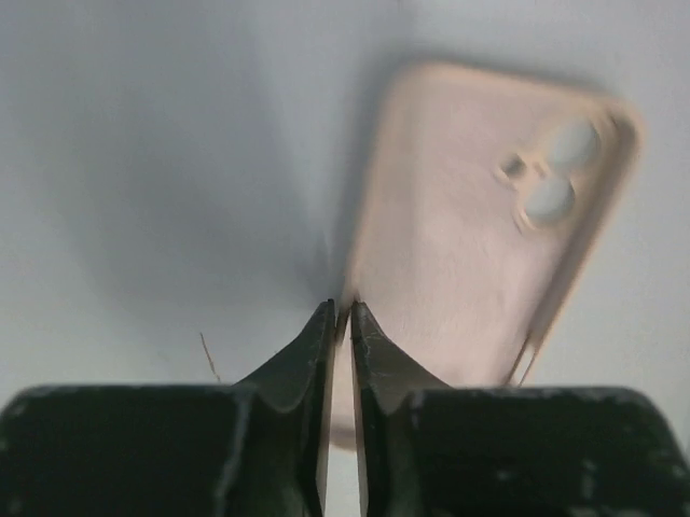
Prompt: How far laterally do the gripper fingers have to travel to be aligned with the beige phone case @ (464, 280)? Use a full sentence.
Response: The lateral offset of the beige phone case from the gripper fingertips is 43 mm to the right.

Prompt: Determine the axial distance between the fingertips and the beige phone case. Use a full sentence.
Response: The axial distance from the jaws to the beige phone case is 9 mm.

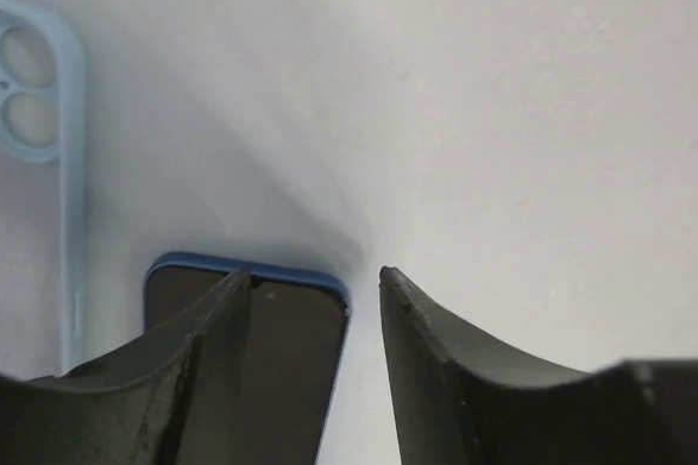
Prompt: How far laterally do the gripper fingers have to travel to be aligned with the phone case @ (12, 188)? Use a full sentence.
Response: The lateral offset of the phone case @ (12, 188) from the gripper fingertips is 95 mm to the left.

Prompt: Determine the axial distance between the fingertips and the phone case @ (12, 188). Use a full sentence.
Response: The axial distance from the jaws to the phone case @ (12, 188) is 20 mm.

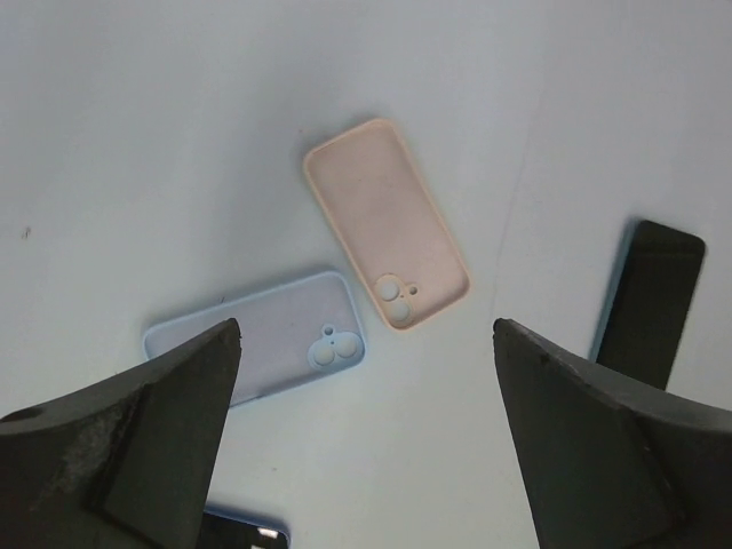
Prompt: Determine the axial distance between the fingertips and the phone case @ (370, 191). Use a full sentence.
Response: The axial distance from the jaws to the phone case @ (370, 191) is 184 mm.

